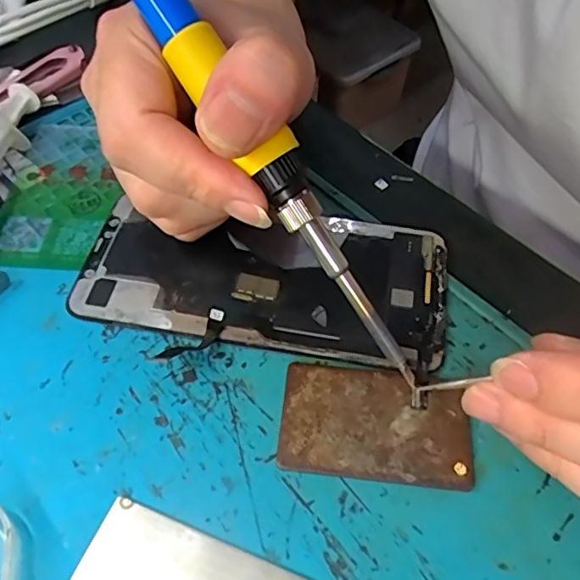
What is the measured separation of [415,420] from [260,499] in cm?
5.5

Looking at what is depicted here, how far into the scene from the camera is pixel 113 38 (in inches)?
6.42

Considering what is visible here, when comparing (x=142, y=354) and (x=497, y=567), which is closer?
(x=497, y=567)

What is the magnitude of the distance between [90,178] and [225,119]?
12.1 cm

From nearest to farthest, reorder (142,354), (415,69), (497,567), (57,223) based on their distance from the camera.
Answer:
(497,567) < (142,354) < (57,223) < (415,69)

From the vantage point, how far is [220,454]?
174 millimetres

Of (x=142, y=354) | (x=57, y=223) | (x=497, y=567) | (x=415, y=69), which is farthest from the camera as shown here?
(x=415, y=69)

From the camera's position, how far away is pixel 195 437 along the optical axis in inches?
6.95

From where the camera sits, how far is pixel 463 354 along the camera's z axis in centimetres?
19.6

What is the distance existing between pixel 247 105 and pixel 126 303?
9.3 centimetres

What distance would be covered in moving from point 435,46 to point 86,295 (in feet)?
5.306

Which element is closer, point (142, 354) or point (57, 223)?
point (142, 354)

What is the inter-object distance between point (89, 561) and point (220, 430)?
0.170 feet

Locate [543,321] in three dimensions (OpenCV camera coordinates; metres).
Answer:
(0.095, 0.012, 0.205)

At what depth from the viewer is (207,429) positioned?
17.8cm

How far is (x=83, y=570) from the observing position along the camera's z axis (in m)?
0.153

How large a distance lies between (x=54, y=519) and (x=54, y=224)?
120mm

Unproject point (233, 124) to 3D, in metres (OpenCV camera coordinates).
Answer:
(-0.015, -0.044, 0.146)

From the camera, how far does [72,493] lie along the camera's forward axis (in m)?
0.166

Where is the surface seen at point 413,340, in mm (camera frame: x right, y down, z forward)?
(44, 18, 194)

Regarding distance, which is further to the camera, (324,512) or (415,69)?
(415,69)

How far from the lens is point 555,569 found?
155 mm

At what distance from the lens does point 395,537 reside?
0.525 ft
